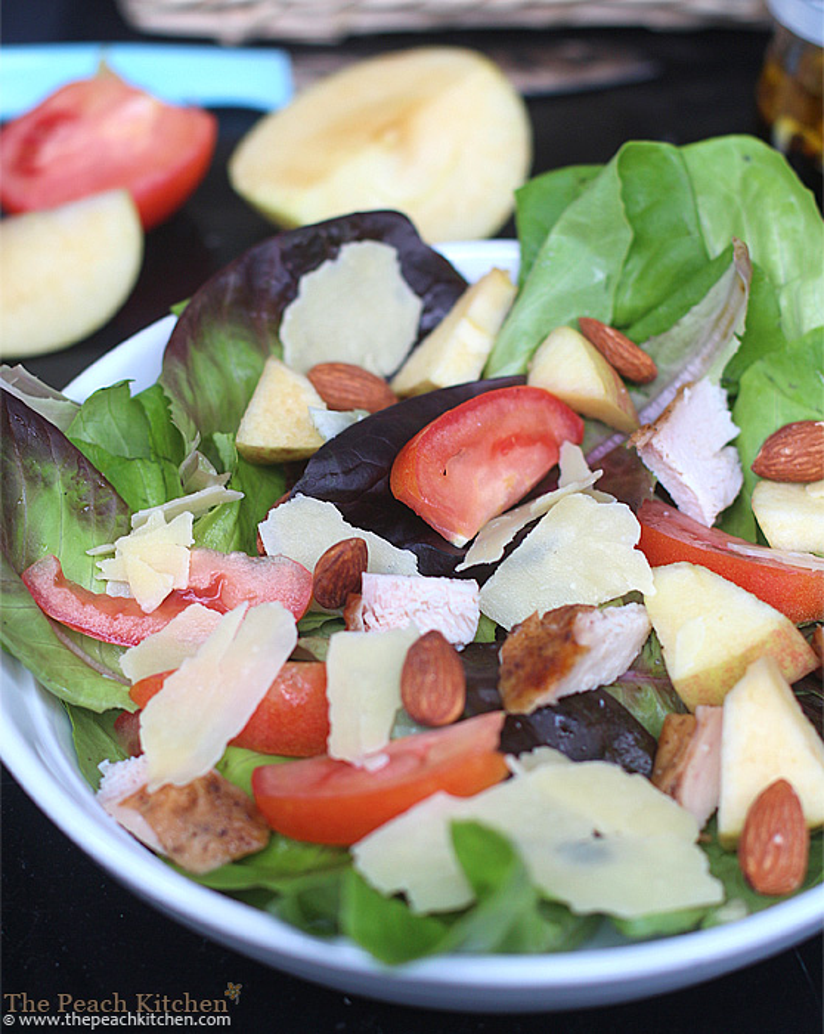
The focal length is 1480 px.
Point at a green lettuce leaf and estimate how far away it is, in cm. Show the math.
Location: (569, 274)
Edge pixels: (502, 375), (619, 175)
Apparent span = √((619 - 502)² + (375 - 175)²) = 232 px
Actual span ≈ 5.4 cm
Depth = focal length × actual span / apparent span = 1480 × 5.4 / 232 = 34.4 cm
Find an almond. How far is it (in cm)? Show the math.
Location: (774, 841)
Edge pixels: (771, 894), (780, 779)
Apparent span = √((780 - 771)² + (894 - 779)²) = 115 px
Actual span ≈ 1.9 cm
Depth = focal length × actual span / apparent span = 1480 × 1.9 / 115 = 24.5 cm
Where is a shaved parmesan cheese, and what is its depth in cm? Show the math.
Location: (554, 844)
Edge pixels: (356, 844), (696, 844)
Apparent span = 696 - 356 = 340 px
Actual span ≈ 5.3 cm
Depth = focal length × actual span / apparent span = 1480 × 5.3 / 340 = 23.1 cm
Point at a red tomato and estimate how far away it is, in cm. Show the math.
Location: (201, 588)
Edge pixels: (39, 606), (310, 579)
Apparent span = √((310 - 39)² + (606 - 579)²) = 272 px
Actual span ≈ 5.1 cm
Depth = focal length × actual span / apparent span = 1480 × 5.1 / 272 = 27.7 cm
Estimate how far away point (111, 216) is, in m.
0.431
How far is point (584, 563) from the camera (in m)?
0.281
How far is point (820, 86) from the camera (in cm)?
42.4
